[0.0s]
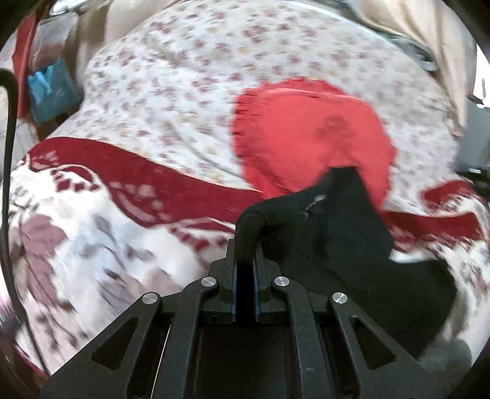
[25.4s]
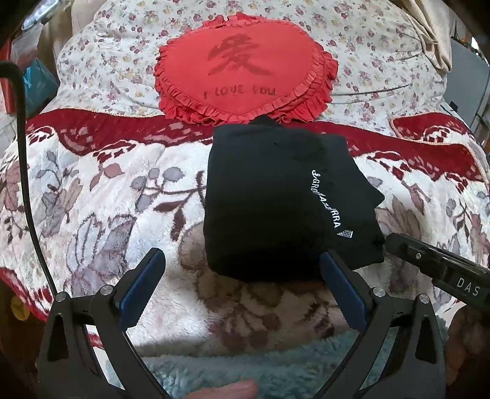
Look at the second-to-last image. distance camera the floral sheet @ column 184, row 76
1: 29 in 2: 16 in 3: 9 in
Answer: 2
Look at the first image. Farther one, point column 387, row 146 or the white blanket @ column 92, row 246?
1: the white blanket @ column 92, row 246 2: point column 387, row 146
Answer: 2
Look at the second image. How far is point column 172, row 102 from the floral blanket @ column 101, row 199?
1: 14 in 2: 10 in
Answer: 2
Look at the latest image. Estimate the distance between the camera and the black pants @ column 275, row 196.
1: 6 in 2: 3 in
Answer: 1
